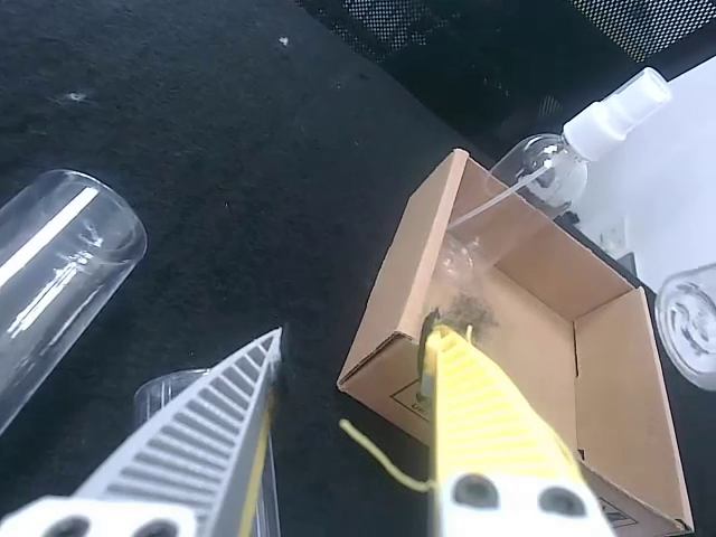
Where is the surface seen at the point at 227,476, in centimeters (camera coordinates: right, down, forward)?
(-2.0, 3.6, 8.5)

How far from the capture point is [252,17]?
33.1 centimetres

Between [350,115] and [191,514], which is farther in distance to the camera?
[350,115]

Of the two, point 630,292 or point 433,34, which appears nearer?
point 630,292

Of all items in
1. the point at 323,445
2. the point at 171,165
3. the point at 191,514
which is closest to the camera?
the point at 191,514

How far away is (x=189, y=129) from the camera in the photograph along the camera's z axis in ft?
0.812

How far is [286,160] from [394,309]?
0.117m

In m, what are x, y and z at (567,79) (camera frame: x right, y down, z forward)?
(0.218, -0.178, 0.503)

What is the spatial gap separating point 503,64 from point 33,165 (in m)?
0.453

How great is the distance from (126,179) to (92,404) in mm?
95

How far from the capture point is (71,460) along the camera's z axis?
0.492 ft

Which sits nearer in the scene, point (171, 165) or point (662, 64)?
point (171, 165)

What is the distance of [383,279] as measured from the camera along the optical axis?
0.799 feet

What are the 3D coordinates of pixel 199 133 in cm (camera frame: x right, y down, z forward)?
(-7.1, -6.2, 24.9)

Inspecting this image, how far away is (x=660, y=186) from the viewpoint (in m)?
1.247

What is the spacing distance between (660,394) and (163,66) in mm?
301

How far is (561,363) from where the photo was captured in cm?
30.0

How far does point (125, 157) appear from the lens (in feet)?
0.718

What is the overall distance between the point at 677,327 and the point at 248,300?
1.157 feet

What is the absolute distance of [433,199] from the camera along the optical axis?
252 mm

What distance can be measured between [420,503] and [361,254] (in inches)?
4.65

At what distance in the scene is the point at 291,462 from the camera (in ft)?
0.602

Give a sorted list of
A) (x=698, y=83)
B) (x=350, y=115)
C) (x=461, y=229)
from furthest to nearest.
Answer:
(x=698, y=83) > (x=350, y=115) > (x=461, y=229)
